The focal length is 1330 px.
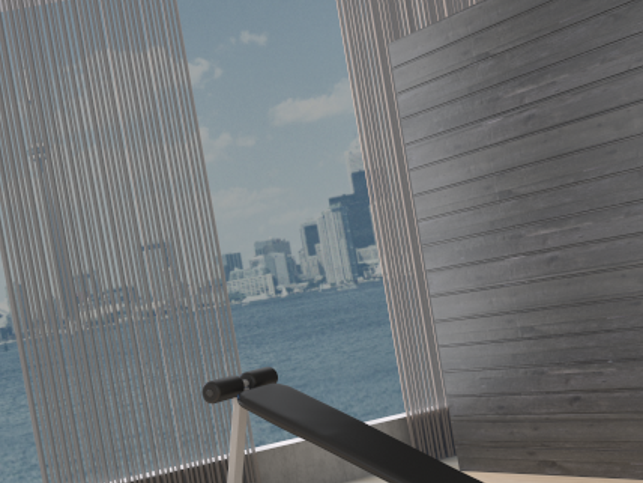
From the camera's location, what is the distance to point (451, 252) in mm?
6458

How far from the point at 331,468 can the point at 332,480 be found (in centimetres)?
6

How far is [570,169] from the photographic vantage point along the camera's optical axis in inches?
224

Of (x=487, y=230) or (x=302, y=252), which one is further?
(x=302, y=252)

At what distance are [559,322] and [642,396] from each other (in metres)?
0.54

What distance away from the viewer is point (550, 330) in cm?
591

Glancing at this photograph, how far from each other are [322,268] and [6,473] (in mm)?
10187

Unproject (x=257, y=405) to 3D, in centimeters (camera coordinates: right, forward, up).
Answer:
(-23, 477, -59)

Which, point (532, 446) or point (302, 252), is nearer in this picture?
point (532, 446)

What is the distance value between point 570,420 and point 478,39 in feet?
5.73

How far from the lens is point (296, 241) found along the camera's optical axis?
35.9m

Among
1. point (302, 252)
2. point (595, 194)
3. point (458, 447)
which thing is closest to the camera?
point (595, 194)

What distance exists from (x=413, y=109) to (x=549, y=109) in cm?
97

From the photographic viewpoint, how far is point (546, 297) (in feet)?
19.4

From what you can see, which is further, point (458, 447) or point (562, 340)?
point (458, 447)

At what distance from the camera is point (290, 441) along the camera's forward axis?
686 centimetres

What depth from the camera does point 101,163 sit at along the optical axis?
6.33 meters

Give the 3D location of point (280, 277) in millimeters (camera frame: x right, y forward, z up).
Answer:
(-1112, 35813, -978)

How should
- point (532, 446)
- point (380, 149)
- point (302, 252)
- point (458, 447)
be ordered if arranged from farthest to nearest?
point (302, 252) > point (380, 149) > point (458, 447) > point (532, 446)

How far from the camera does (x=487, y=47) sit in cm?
606

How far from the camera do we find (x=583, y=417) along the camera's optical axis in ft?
19.0

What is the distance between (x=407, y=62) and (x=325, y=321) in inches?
1157

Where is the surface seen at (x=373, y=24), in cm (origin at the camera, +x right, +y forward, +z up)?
(27, 729, 115)
